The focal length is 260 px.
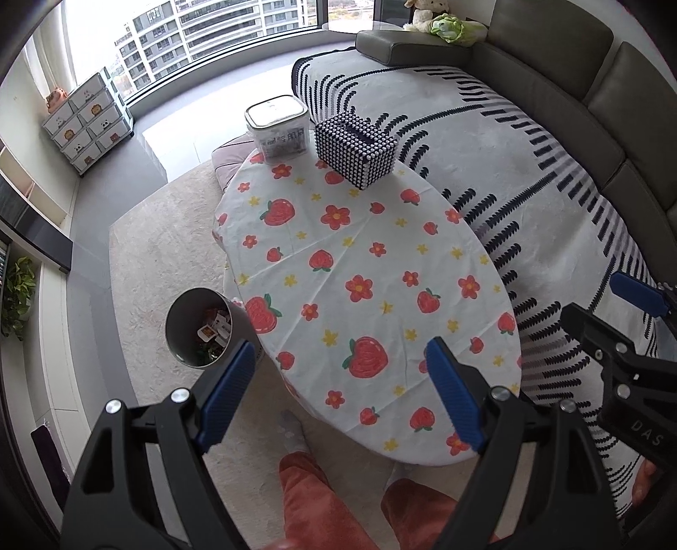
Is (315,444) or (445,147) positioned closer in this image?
(445,147)

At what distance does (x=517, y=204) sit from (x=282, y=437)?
1011 mm

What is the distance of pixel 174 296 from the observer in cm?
92.2

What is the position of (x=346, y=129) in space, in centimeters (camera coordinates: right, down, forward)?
(1.5, -35.0, 55.8)

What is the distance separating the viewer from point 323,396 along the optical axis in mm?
437

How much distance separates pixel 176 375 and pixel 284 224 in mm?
744

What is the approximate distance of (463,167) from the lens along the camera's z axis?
2.033 ft

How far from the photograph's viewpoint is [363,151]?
525 mm

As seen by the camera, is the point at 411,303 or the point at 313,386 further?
the point at 411,303

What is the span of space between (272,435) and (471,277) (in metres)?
0.778

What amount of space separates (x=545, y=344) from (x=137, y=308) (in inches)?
59.54

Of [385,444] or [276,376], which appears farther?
[276,376]

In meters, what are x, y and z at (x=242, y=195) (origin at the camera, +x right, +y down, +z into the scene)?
(-0.251, -0.204, 0.613)

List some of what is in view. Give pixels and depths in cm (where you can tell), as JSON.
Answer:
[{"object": "oval table", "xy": [363, 270], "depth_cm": 53.1}, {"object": "grey round trash bin", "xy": [198, 330]}, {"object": "black-and-white tissue box", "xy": [355, 150], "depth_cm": 52.5}, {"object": "lidded clear container", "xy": [277, 125]}]

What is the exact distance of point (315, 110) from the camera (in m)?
1.045

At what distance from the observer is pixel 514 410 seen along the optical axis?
0.068 metres

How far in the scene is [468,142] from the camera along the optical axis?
0.649 meters

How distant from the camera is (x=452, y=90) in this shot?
2.557ft
